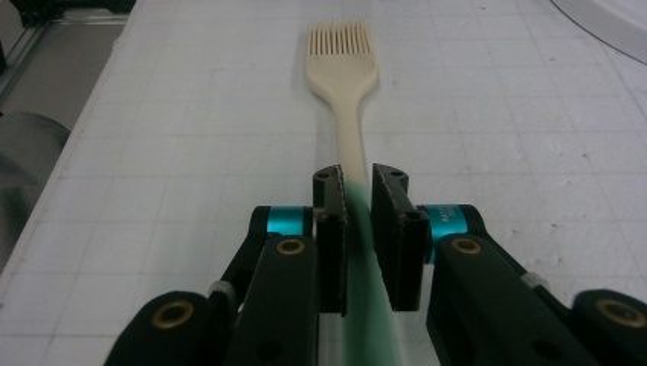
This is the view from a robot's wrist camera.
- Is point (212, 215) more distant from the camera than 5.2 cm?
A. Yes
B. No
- A
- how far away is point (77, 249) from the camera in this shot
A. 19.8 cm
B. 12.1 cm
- B
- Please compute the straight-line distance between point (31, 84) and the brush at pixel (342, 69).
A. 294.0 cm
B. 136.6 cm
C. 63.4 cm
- B
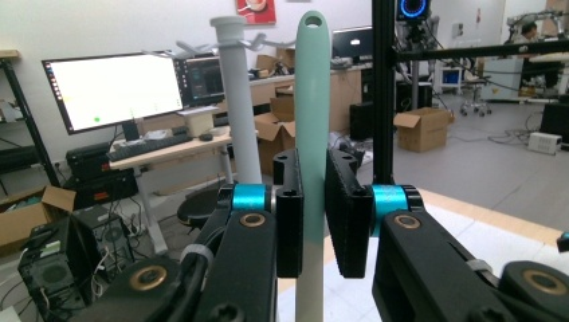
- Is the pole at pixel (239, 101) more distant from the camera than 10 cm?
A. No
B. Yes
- B
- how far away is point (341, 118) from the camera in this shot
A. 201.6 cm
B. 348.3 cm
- B
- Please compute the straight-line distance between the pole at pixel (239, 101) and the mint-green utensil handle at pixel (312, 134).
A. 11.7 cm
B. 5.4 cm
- A
